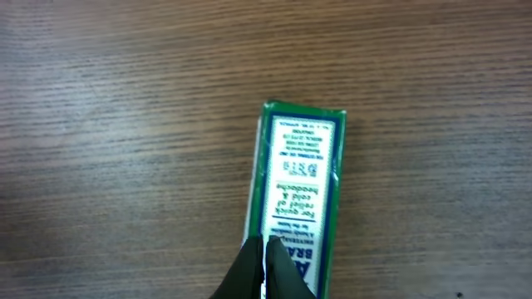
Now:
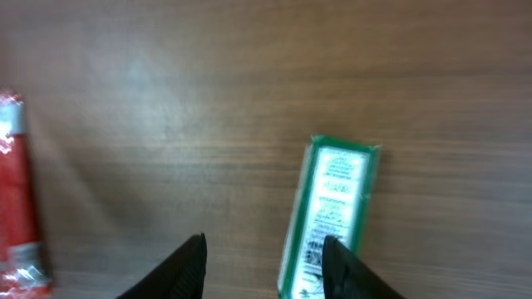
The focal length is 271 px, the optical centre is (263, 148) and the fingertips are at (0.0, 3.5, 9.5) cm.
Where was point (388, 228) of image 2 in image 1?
[366, 214]
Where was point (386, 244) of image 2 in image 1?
[365, 234]
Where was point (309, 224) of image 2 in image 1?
[267, 222]
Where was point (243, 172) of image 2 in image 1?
[179, 165]
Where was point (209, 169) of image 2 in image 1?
[133, 167]
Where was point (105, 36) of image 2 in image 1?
out of view
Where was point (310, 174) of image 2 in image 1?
[265, 157]
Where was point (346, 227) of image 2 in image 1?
[315, 221]
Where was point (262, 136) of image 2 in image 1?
[199, 116]
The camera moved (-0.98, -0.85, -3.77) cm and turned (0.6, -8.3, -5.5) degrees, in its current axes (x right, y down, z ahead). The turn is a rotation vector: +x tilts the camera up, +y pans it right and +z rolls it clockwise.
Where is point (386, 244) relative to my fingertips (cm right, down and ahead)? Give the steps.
In image 1: (365, 234)
Lens distortion: small, but the point shifts too little to triangulate reliably
Estimated depth ≈ 15.7 cm
Right of the camera = (x - centre x) · depth / focal length = (386 - 263) · 15.7 / 271 = 7.1 cm
Down from the camera = (y - centre y) · depth / focal length = (244 - 148) · 15.7 / 271 = 5.6 cm
Offset = (right, down, depth) - fingertips = (7.1, 5.6, 15.7) - (0.0, 3.5, 9.5) = (7.1, 2.1, 6.2) cm
Would closing now pinch that exact spot? no
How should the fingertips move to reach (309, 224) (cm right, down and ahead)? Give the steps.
In image 1: (267, 222)
Lens distortion: small
With the camera's turn undone = (267, 222) rotated by (-0.6, 8.3, 5.5) degrees = (299, 228)
Disparity in x = 299 - 309 = -10 px
Pixels from centre = 299 - 263 = 36 px
Depth = (focal length · move right - pixels from centre · move ahead) / disparity = (271 · (-0.98) - 36 · (-3.77)) / (-10) = (-265.58 - (-135.72)) / (-10) = -129.86 / (-10) = 13.0 cm
Right of the camera = (x - centre x) · depth / focal length = (309 - 263) · 13.0 / 271 = 2.2 cm
Down from the camera = (y - centre y) · depth / focal length = (224 - 148) · 13.0 / 271 = 3.6 cm
Offset = (right, down, depth) - fingertips = (2.2, 3.6, 13.0) - (0.0, 3.5, 9.5) = (2.2, 0.1, 3.5) cm
Would closing now pinch that exact spot? no
